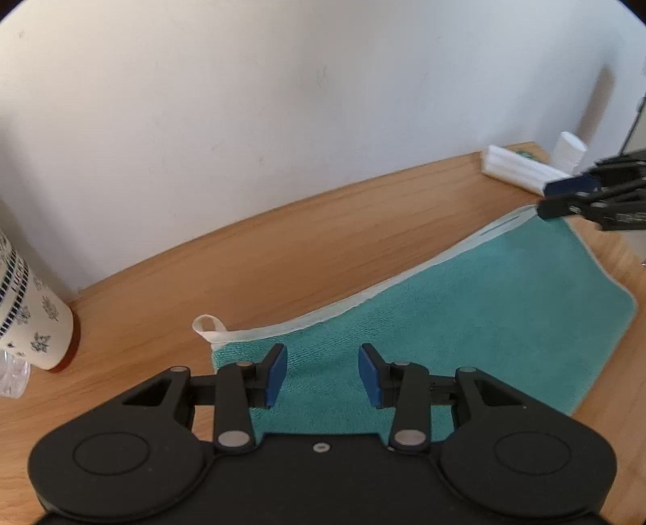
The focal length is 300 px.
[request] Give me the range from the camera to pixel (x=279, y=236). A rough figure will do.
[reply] Looks like 0.27 m.
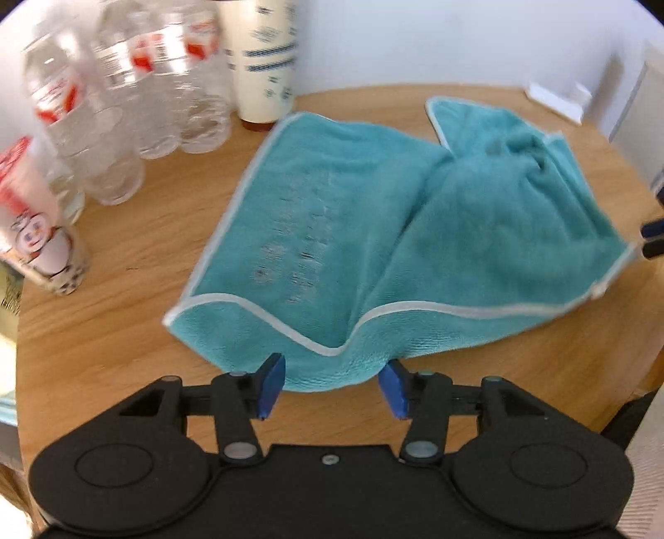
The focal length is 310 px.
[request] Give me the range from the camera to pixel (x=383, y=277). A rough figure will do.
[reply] Looks like 0.21 m.
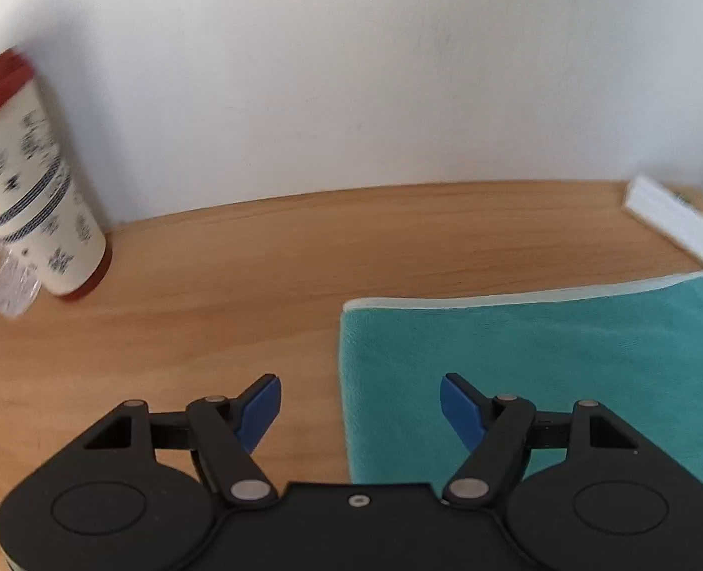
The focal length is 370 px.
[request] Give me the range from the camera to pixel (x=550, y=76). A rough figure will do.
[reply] Looks like 0.21 m.
